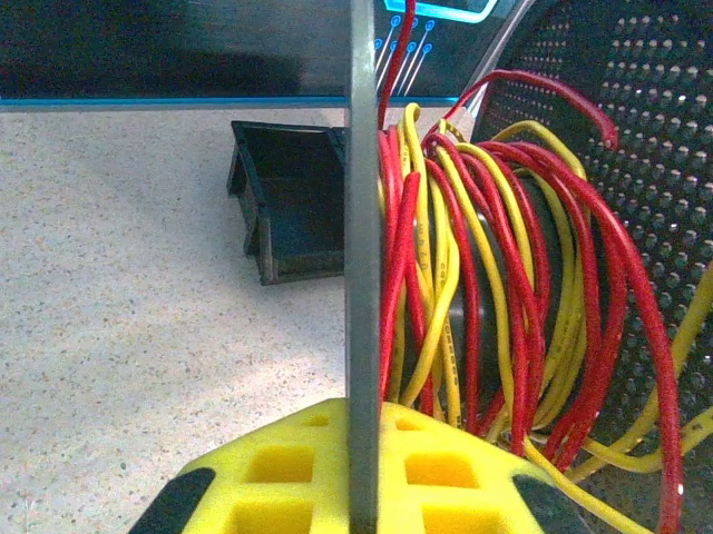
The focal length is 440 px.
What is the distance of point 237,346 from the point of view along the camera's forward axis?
0.404m

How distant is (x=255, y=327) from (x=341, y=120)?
0.394 metres

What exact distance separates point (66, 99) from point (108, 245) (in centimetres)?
23.6

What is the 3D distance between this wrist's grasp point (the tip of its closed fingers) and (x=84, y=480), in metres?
0.310

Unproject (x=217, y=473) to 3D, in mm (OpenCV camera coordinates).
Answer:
(-20, 30, 63)

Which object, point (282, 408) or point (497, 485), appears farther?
point (282, 408)

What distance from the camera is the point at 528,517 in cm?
5.4

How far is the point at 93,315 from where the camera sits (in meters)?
0.373

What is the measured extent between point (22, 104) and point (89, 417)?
0.383 meters

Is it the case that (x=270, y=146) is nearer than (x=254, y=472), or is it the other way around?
(x=254, y=472)

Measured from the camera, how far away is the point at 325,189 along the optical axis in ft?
1.691

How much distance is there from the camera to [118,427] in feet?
1.086

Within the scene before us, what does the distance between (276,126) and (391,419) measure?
461 mm

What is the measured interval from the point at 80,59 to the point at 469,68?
2.157 feet

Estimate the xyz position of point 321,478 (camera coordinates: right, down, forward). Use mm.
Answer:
(-5, 31, 62)

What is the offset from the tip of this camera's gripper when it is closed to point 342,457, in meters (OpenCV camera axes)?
(-0.003, -0.005, -0.026)

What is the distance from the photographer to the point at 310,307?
1.503ft

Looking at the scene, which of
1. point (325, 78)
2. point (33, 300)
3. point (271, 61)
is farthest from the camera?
point (325, 78)

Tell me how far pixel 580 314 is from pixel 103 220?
452mm

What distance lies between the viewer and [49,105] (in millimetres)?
496

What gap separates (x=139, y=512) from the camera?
30.5cm

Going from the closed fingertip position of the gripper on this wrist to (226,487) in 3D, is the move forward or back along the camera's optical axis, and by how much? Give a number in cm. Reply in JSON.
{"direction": "back", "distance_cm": 3.3}

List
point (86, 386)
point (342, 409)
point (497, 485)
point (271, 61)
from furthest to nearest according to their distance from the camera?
1. point (271, 61)
2. point (86, 386)
3. point (342, 409)
4. point (497, 485)

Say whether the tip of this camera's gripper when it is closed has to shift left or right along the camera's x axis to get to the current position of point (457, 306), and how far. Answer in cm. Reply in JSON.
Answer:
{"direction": "right", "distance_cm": 2.2}

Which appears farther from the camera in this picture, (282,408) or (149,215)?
(149,215)

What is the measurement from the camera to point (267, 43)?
23.51 inches

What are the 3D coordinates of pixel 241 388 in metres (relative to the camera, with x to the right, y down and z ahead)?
(-0.102, 0.108, 0.382)
